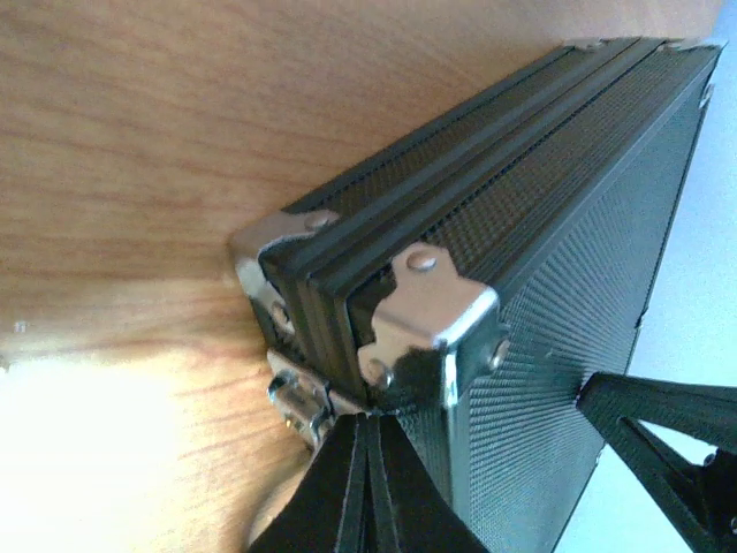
The spot at 469,513 is at a depth of 115 millimetres.
distance from the spot at 469,513 to the spot at 36,310 is roughly 108 millimetres
From the spot at 228,57 to the spot at 480,360 it is 80 millimetres.
Measured from the camera, the spot at 69,510 is 99 millimetres away.
Of the spot at 632,318 and the spot at 36,310, the one nearer the lens is the spot at 36,310.
Seen from the camera, the spot at 228,57 lies at a depth of 94 millimetres.
In camera coordinates, the spot at 480,360 has a depth of 81 millimetres.
The estimated depth of the spot at 422,432 from the camera is 89 millimetres.
